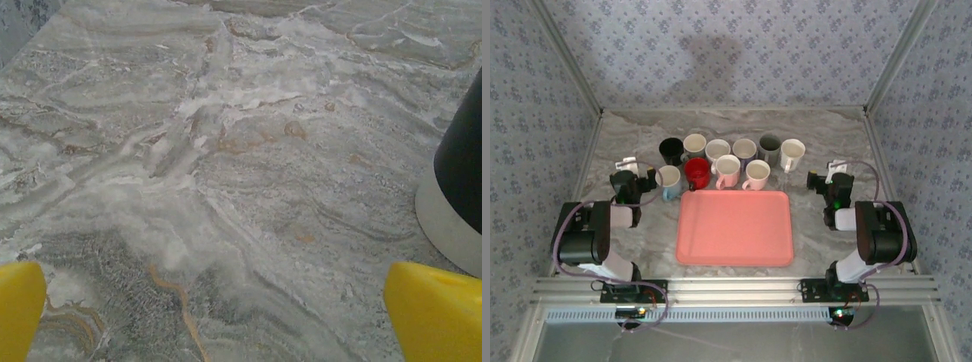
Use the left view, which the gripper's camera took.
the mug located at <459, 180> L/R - Right
